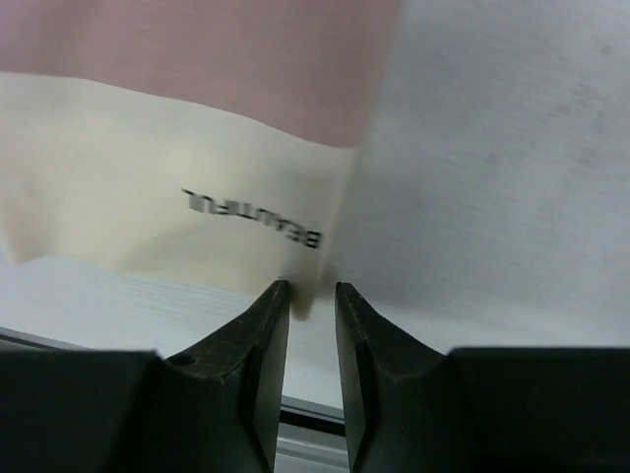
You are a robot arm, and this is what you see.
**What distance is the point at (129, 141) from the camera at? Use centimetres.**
I'd estimate 13.2 centimetres.

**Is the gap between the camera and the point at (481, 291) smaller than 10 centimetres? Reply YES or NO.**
NO

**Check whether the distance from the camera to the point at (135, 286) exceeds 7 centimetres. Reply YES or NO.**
YES

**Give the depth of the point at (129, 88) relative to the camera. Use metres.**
It's roughly 0.122 metres from the lens.

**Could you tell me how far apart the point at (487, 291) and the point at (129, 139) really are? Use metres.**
About 0.148 metres, straight-line.

